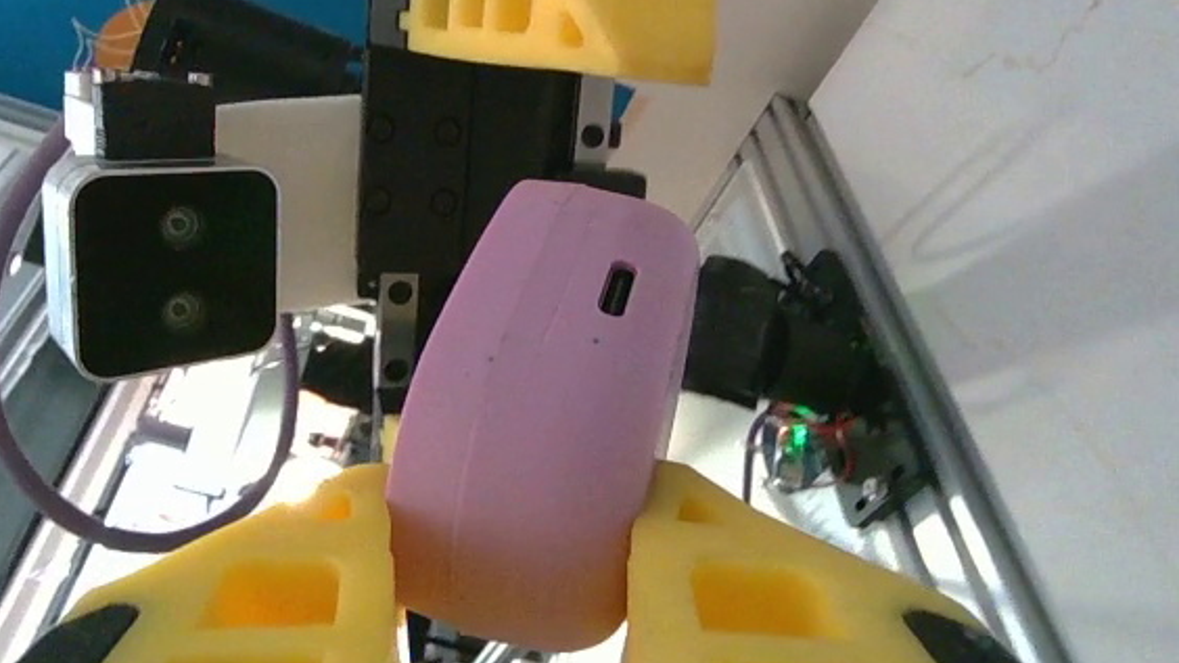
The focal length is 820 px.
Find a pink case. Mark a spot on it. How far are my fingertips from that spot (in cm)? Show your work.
Where the fingertips would meet: pixel (517, 511), depth ≈ 9.4 cm
Pink case: pixel (540, 404), depth ≈ 8.0 cm
Forward = object depth - fingertip depth = 8.0 - 9.4 = -1.4 cm
Right of the fingertips ≈ 0.2 cm
Down from the fingertips ≈ -1.5 cm
Distance = √(forward² + right² + down²) = √((-1.4)² + 0.2² + (-1.5)²) = 2.1 cm
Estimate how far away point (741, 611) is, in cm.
7.1
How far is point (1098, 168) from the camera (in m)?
0.416
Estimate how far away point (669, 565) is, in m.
0.070
